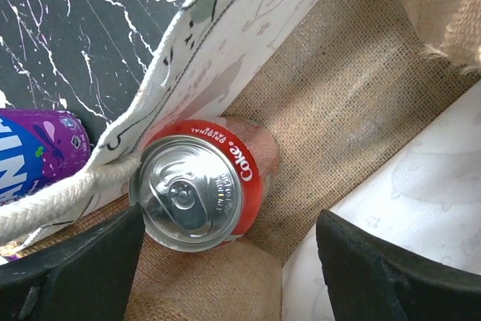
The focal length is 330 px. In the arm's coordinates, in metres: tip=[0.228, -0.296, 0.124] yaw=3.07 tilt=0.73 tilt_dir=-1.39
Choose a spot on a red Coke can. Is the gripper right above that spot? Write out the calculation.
Red Coke can: at (197, 190)
Spot straight below the gripper: (228, 215)
Offset right in the image ≈ -0.011 m
Offset up in the image ≈ 0.013 m
Image right, in the arm's axes = (cos(yaw), sin(yaw)) = (cos(3.07), sin(3.07)) = (-0.997, 0.072)
Image up, in the arm's axes = (-sin(yaw), cos(yaw)) = (-0.072, -0.997)
Move = offset right * image right + offset up * image up = -0.011 * (-0.997, 0.072) + 0.013 * (-0.072, -0.997) = (0.010, -0.014) m
Goal = tip + move = (0.228, -0.296) + (0.010, -0.014) = (0.238, -0.310) m
Length of the move = sqrt(0.010^2 + (-0.014)^2) = 0.017 m
Lined up (within 0.02 m)? 0.017 < 0.02, so yes
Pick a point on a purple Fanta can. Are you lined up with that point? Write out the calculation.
Purple Fanta can: at (14, 150)
Spot straight below the gripper: (228, 215)
Offset right in the image ≈ -0.145 m
Offset up in the image ≈ 0.024 m
Image right, in the arm's axes = (cos(yaw), sin(yaw)) = (cos(3.07), sin(3.07)) = (-0.997, 0.072)
Image up, in the arm's axes = (-sin(yaw), cos(yaw)) = (-0.072, -0.997)
Move = offset right * image right + offset up * image up = -0.145 * (-0.997, 0.072) + 0.024 * (-0.072, -0.997) = (0.143, -0.034) m
Goal = tip + move = (0.228, -0.296) + (0.143, -0.034) = (0.371, -0.330) m
Length of the move = sqrt(0.143^2 + (-0.034)^2) = 0.147 m
Lined up (within 0.02 m)? 0.147 >= 0.02, so no
